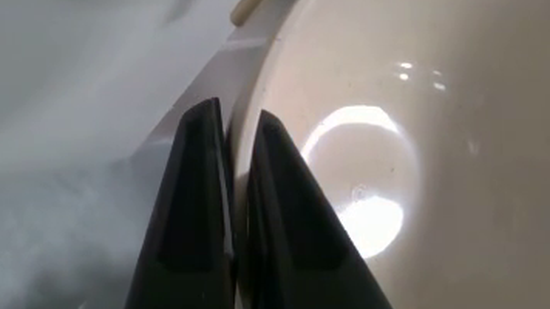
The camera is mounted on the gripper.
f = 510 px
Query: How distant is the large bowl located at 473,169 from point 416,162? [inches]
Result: 0.7in
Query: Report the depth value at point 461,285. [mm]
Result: 178mm
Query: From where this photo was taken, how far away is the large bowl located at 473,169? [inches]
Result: 7.3in
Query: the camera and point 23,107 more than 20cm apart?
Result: yes
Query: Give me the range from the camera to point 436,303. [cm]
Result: 17.6cm
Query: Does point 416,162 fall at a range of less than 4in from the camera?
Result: no
